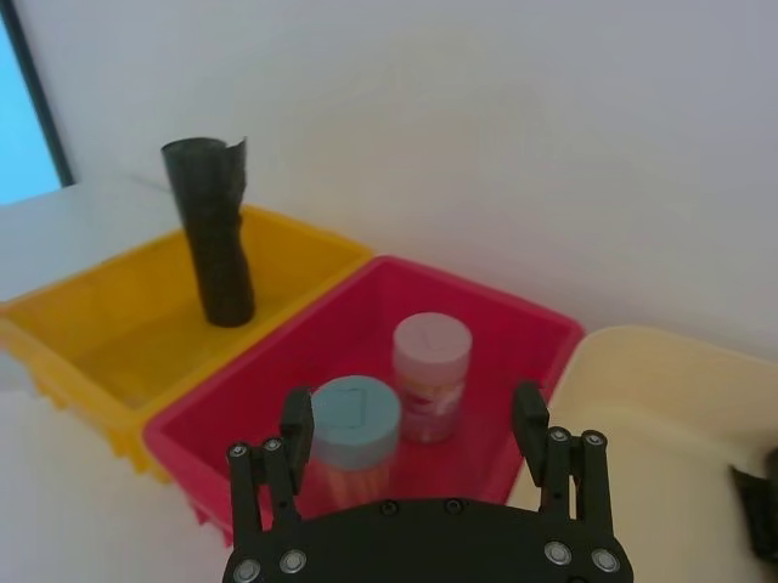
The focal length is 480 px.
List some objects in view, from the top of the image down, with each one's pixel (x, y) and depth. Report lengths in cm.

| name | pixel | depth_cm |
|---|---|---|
| black object | [207, 176] | 35.2 |
| red plastic bin | [349, 330] | 39.8 |
| yellow plastic bin | [117, 341] | 41.3 |
| jar with pink lid | [430, 350] | 30.0 |
| beige plastic bin | [674, 412] | 35.6 |
| jar with blue lid | [356, 430] | 24.5 |
| black object | [570, 537] | 8.9 |

